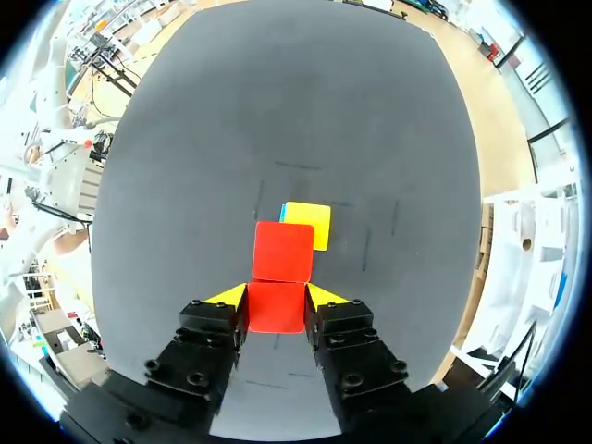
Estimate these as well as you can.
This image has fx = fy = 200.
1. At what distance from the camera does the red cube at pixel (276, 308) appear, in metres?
I'd estimate 0.096 metres.
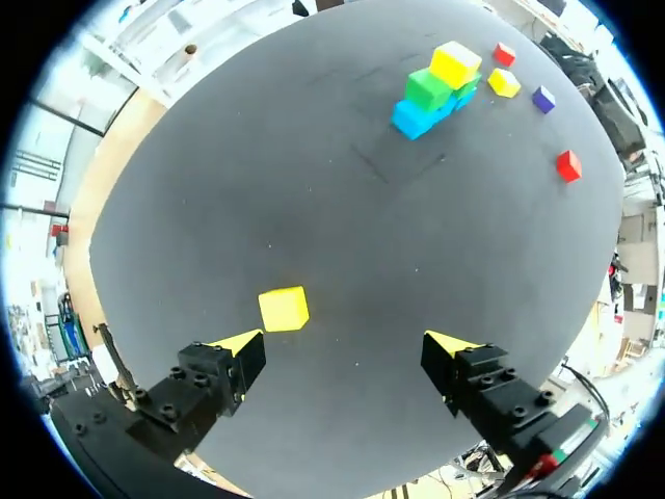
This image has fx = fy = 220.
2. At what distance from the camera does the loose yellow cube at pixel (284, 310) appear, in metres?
I'd estimate 0.155 metres.
